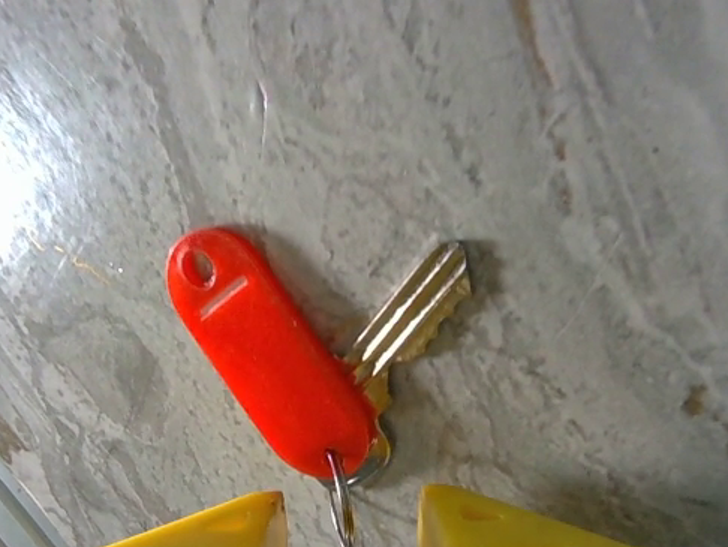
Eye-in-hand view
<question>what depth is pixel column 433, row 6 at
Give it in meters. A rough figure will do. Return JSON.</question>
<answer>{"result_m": 0.07}</answer>
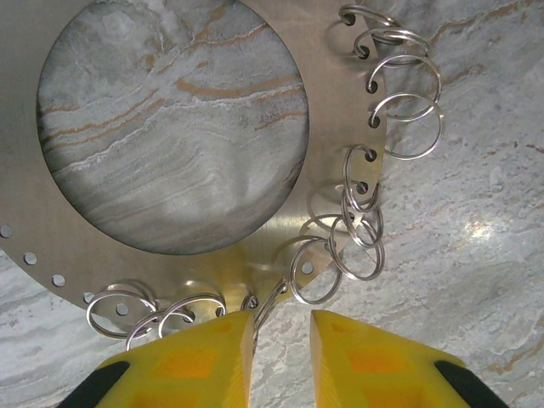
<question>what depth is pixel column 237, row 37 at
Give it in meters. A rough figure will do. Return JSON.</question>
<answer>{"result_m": 0.11}</answer>
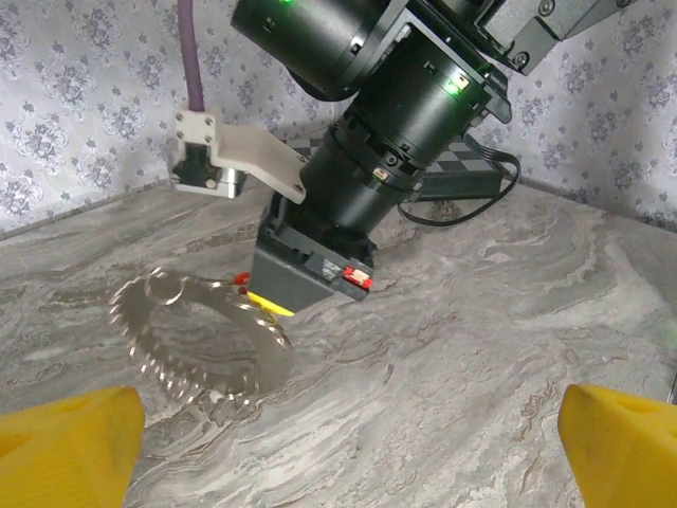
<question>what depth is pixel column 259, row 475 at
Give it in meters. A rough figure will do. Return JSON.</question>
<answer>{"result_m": 0.30}</answer>
